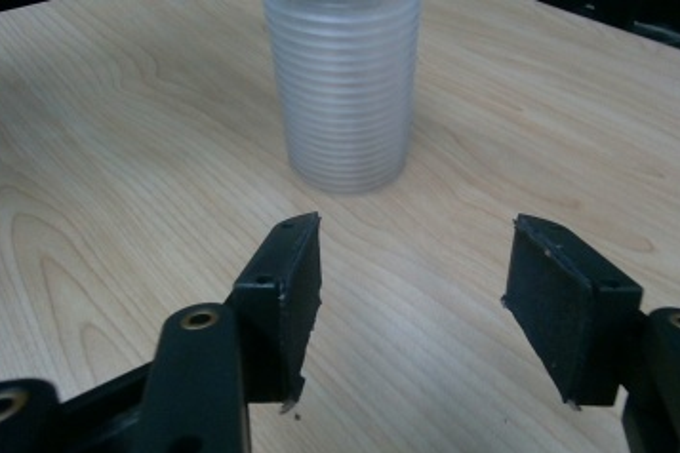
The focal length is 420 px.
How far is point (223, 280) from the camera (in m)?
0.192
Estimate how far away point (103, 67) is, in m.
0.314
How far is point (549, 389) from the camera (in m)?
0.165
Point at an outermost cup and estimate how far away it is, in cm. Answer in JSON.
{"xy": [343, 40], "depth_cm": 16.3}
